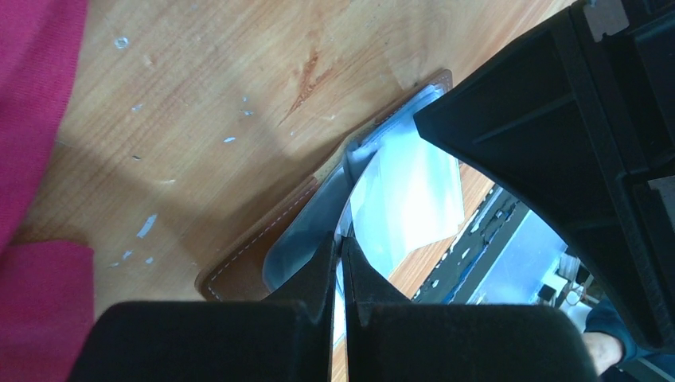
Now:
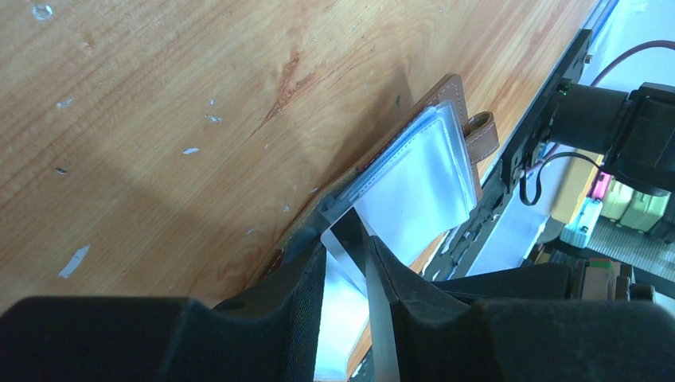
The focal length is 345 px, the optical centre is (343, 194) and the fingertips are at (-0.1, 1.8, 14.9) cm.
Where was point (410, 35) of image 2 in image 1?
[425, 25]
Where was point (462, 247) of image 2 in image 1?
[494, 226]
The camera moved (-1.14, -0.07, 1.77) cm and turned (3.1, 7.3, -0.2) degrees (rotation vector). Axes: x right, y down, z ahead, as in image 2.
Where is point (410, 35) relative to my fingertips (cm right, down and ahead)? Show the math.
In image 1: (425, 25)
Lens distortion: small
Corrected for the turn = (425, 25) rotated by (-3.1, -7.3, 0.2) degrees = (379, 51)
Shift in x = 379 - 410 = -31 px
Pixels from centre = 379 - 343 = 36 px
Depth = (focal length * move right - pixels from centre * move ahead) / shift = (345 * (-1.14) - 36 * 1.77) / (-31) = (-393.3 - 63.72) / (-31) = -457.02 / (-31) = 14.7 cm
Right of the camera = (x - centre x) * depth / focal length = (410 - 343) * 14.7 / 345 = 2.9 cm
Down from the camera = (y - centre y) * depth / focal length = (35 - 194) * 14.7 / 345 = -6.8 cm
Offset = (right, down, depth) - fingertips = (2.9, -6.8, 14.7) - (-0.1, 1.8, 14.9) = (3.0, -8.6, -0.2) cm
If I closed now, would that point be between the fingertips? no
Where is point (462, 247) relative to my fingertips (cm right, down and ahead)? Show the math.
In image 1: (494, 226)
Lens distortion: small
Corrected for the turn = (494, 226) rotated by (-3.1, -7.3, 0.2) degrees = (445, 244)
Shift in x = 445 - 462 = -17 px
Pixels from centre = 445 - 343 = 102 px
Depth = (focal length * move right - pixels from centre * move ahead) / shift = (345 * (-1.14) - 102 * 1.77) / (-17) = (-393.3 - 180.54) / (-17) = -573.84 / (-17) = 33.8 cm
Right of the camera = (x - centre x) * depth / focal length = (462 - 343) * 33.8 / 345 = 11.7 cm
Down from the camera = (y - centre y) * depth / focal length = (247 - 194) * 33.8 / 345 = 5.2 cm
Offset = (right, down, depth) - fingertips = (11.7, 5.2, 33.8) - (-0.1, 1.8, 14.9) = (11.8, 3.4, 18.9) cm
If I closed now, would that point be between the fingertips? no
